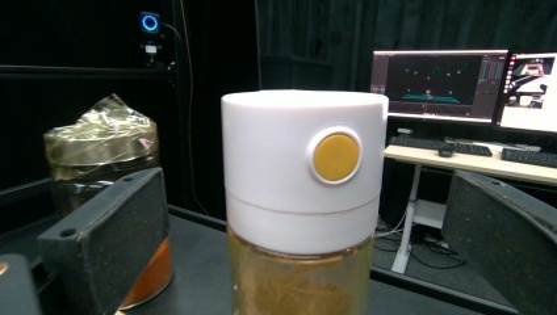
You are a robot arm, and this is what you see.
* **the surface at column 396, row 106 distance from lens (cm):** 177.2
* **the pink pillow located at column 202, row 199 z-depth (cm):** no pink pillow visible
